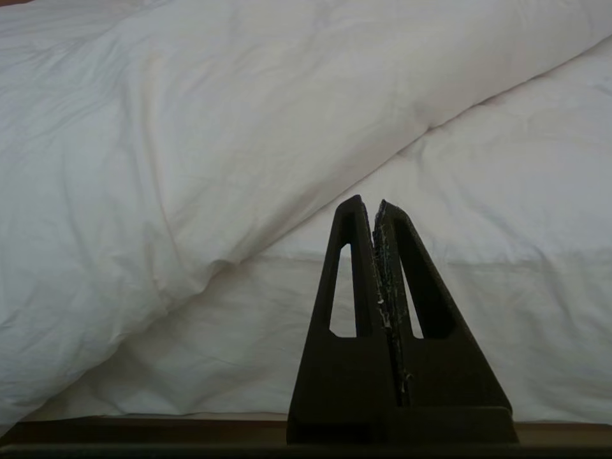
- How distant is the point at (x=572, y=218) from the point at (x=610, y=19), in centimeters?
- about 53.0 cm
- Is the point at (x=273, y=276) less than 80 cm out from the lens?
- yes
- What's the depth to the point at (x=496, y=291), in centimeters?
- about 34.4 cm
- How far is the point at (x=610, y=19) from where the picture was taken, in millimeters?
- about 639 mm
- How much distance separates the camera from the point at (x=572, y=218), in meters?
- about 0.341 m
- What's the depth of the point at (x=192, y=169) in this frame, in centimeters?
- about 33.1 cm
